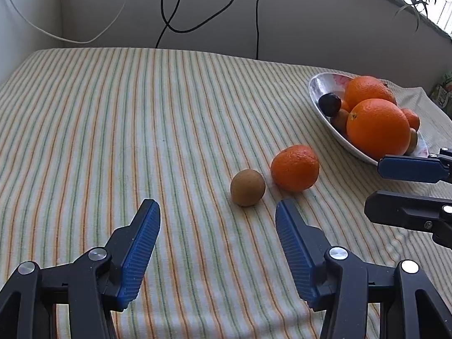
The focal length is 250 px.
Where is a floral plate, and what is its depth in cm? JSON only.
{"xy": [320, 82], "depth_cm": 29.4}
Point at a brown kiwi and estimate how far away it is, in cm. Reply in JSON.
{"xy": [247, 181], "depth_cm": 17.4}
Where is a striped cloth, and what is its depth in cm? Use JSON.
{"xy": [98, 133], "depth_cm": 20.1}
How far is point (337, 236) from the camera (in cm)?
16.9
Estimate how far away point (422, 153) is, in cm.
23.3
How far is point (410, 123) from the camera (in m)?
0.24
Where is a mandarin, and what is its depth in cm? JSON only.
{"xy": [295, 168], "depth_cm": 17.8}
